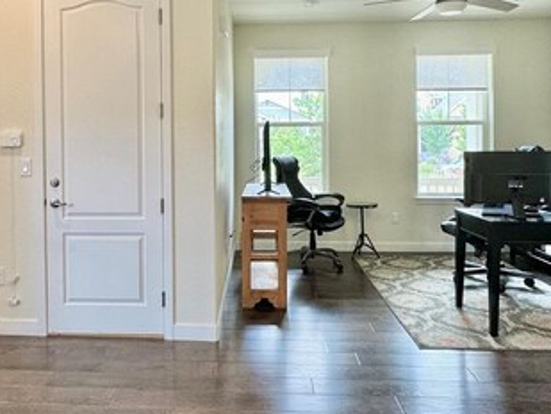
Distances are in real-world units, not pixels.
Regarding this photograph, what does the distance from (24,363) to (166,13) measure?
2.31 meters

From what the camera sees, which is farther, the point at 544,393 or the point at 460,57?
the point at 460,57

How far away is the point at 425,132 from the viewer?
6.34m

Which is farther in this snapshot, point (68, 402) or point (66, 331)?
point (66, 331)

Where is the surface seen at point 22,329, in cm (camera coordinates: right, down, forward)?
(-172, 82, 338)

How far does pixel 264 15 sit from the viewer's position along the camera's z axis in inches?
221

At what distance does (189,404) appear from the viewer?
2.49 m

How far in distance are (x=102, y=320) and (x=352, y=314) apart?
181cm

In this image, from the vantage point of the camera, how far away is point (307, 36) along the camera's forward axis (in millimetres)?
6151

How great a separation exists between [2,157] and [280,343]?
7.25 ft

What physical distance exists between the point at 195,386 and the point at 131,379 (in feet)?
1.22

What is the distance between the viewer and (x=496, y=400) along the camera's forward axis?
2.61m

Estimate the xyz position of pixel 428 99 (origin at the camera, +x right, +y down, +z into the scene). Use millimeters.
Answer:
(1821, -1307, 6320)

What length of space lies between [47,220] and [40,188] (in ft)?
0.72

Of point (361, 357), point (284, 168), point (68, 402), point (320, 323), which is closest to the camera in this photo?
point (68, 402)

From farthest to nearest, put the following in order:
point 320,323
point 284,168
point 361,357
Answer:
point 284,168, point 320,323, point 361,357

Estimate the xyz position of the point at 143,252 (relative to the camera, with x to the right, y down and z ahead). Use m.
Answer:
(-0.88, 0.30, 3.36)

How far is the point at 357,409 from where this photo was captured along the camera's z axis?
8.16 feet

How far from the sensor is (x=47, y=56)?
3243mm

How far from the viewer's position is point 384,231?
6396mm

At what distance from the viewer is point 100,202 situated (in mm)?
3333

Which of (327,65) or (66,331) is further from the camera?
(327,65)

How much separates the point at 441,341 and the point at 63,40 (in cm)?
311
